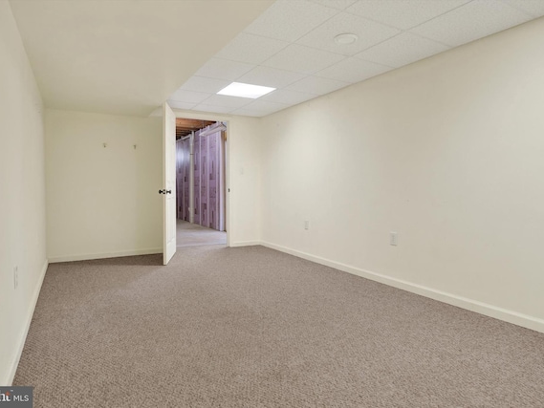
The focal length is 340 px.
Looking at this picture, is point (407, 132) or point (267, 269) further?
point (267, 269)

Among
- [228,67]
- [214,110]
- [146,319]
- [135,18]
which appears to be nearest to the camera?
[135,18]

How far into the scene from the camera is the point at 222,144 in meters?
7.56

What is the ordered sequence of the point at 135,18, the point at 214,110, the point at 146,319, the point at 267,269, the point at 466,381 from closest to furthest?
the point at 466,381, the point at 135,18, the point at 146,319, the point at 267,269, the point at 214,110

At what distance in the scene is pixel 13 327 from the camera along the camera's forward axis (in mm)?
1897

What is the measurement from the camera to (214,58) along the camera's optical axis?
9.84 feet

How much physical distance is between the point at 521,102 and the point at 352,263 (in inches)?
86.6

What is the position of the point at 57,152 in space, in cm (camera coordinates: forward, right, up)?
(453, -282, 68)

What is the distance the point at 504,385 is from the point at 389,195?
2.00 meters

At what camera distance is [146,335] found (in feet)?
7.38

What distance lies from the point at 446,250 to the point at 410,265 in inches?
15.7

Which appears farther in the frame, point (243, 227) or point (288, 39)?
point (243, 227)

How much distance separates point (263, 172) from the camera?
18.6 ft

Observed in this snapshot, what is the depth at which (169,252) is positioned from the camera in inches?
178

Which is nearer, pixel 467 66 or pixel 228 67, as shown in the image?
pixel 467 66

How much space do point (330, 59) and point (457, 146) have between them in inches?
51.4

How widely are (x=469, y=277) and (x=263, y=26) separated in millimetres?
2480

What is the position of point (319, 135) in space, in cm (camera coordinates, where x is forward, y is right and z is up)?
(439, 61, 88)

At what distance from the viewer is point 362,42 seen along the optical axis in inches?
105

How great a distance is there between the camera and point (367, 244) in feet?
12.1

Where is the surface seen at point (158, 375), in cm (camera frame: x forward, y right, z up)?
(178, -59, -88)

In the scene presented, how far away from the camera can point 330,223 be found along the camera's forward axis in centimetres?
424

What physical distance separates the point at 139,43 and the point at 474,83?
2.56 meters
